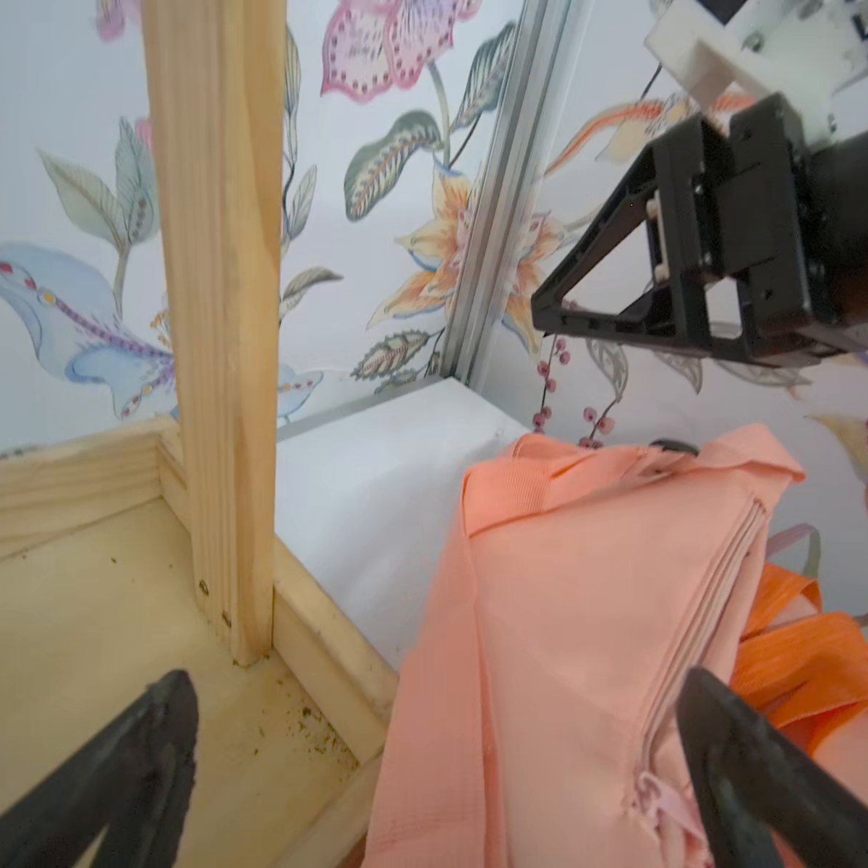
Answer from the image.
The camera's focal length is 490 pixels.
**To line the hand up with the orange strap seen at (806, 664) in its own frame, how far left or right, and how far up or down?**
right 176 millimeters, down 114 millimeters

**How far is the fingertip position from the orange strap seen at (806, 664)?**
231 millimeters

